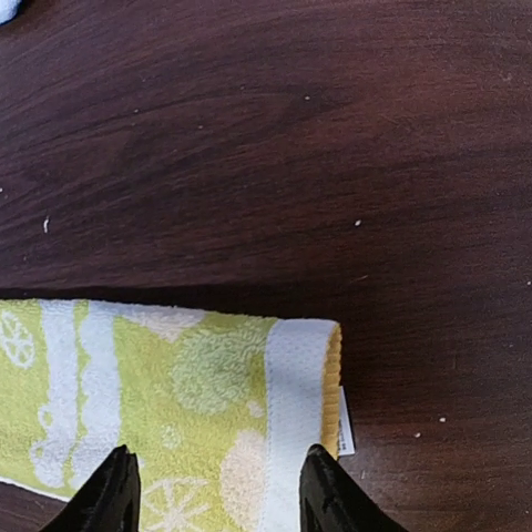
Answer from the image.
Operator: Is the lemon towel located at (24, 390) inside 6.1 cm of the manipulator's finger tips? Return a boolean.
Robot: false
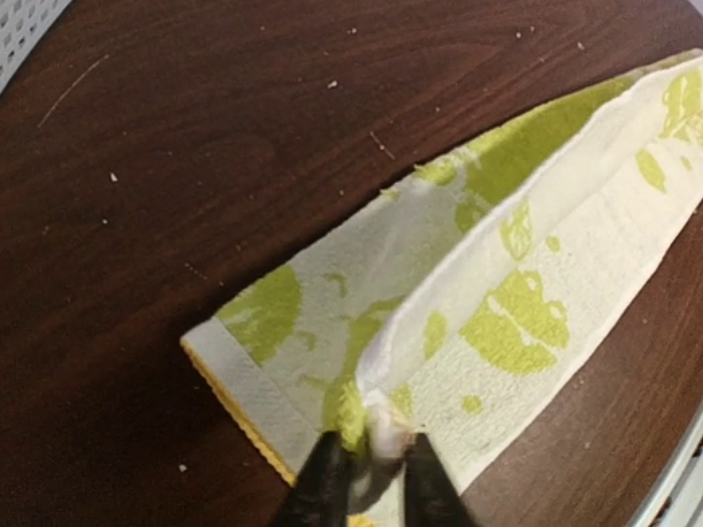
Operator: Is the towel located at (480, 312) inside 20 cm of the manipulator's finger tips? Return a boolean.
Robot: true
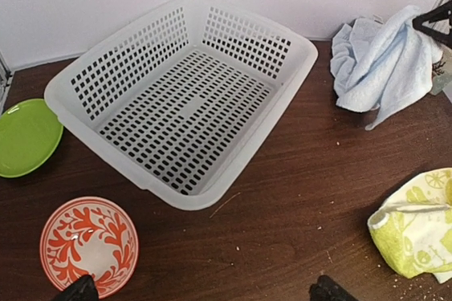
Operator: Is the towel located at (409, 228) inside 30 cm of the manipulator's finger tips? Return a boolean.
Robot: false
